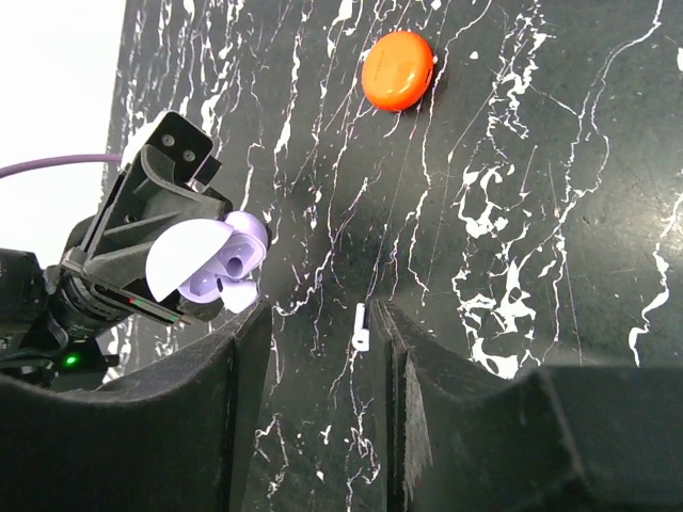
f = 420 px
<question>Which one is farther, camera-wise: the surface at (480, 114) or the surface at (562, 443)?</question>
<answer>The surface at (480, 114).</answer>
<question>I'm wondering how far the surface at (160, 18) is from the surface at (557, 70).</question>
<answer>Close to 18.9 inches.</answer>
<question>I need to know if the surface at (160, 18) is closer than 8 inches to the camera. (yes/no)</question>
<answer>No.</answer>
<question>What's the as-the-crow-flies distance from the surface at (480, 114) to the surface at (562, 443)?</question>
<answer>Roughly 9.7 inches in a straight line.</answer>
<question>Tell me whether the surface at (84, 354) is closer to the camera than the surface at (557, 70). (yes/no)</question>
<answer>No.</answer>
